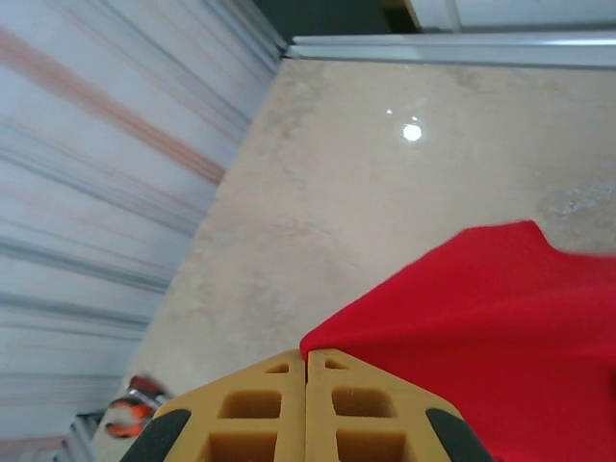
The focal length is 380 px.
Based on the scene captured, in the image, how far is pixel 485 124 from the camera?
1.352 feet

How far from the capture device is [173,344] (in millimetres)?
566

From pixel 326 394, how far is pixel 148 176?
1.980ft

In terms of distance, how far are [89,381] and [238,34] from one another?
25.14 inches

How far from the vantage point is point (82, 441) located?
1.994ft

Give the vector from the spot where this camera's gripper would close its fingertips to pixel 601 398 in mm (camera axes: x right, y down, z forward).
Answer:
(205, 85, 168)

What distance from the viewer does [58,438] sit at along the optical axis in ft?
2.064

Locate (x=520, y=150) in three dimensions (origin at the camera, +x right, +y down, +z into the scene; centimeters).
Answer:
(21.8, -7.9, 38.3)

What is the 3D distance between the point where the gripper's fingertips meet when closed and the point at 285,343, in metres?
0.383

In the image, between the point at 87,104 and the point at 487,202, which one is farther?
the point at 87,104

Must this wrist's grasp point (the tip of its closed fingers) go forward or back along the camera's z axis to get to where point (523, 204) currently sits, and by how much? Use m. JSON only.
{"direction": "forward", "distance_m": 0.272}

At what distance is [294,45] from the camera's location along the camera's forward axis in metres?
0.655

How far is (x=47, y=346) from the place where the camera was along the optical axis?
570 mm

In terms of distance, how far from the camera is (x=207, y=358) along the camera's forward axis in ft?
1.710

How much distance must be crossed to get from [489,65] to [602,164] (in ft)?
0.555

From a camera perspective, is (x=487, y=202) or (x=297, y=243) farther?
(x=297, y=243)

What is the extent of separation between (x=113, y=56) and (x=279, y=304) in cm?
40.5

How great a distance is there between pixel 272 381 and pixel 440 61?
0.500 m

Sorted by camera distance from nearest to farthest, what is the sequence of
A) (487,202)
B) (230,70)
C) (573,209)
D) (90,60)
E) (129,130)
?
(573,209)
(487,202)
(90,60)
(129,130)
(230,70)

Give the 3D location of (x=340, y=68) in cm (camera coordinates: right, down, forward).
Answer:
(5.1, -23.8, 56.4)

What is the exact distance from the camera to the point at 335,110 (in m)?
0.542

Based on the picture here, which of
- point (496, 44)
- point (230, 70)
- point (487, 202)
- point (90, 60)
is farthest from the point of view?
point (230, 70)

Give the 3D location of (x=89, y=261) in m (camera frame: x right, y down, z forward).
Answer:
(-0.331, 0.050, 0.578)

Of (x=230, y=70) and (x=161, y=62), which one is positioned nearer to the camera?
(x=161, y=62)

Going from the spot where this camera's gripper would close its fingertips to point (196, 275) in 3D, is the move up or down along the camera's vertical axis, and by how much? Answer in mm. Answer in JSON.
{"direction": "down", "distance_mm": 39}

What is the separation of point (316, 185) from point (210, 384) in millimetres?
453

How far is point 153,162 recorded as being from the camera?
0.603 m
